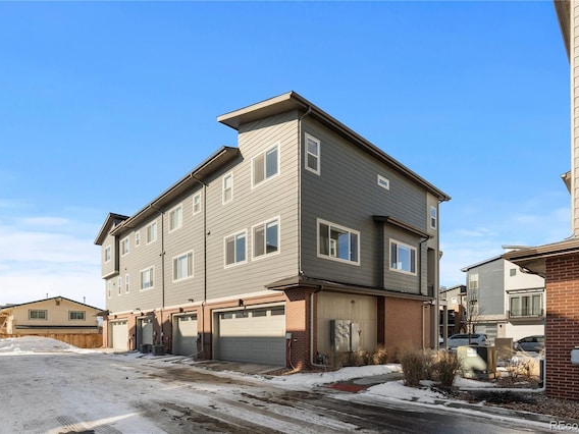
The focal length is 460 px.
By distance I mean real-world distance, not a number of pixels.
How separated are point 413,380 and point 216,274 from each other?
12.8 m

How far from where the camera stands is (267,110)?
772 inches

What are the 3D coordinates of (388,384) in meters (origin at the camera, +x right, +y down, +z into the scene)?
(2.89, 4.88, 13.33)

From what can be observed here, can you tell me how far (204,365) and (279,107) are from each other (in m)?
12.1

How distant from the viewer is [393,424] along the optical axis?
29.0 ft

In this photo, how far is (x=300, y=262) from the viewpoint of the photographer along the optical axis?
57.8ft

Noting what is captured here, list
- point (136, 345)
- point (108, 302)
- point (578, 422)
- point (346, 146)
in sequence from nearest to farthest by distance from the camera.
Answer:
point (578, 422) → point (346, 146) → point (136, 345) → point (108, 302)

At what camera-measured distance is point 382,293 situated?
21423mm

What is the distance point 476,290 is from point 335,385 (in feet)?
142

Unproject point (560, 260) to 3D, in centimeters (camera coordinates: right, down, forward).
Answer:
(639, 102, 1082)

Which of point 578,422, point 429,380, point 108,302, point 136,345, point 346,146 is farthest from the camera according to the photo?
point 108,302

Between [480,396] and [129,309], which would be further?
[129,309]

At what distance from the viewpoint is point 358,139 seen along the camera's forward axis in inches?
837

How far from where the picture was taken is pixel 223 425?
8845 millimetres

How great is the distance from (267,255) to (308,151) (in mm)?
4703

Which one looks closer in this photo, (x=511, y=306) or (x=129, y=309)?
(x=129, y=309)

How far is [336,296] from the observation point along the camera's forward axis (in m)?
19.2

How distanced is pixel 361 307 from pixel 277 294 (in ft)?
14.4

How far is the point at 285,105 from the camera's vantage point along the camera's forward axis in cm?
1858

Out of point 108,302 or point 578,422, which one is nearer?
point 578,422

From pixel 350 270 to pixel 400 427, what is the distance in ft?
39.0

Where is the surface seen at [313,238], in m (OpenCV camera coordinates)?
(0.96, 0.88, 18.44)

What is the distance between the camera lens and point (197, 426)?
8.81 metres
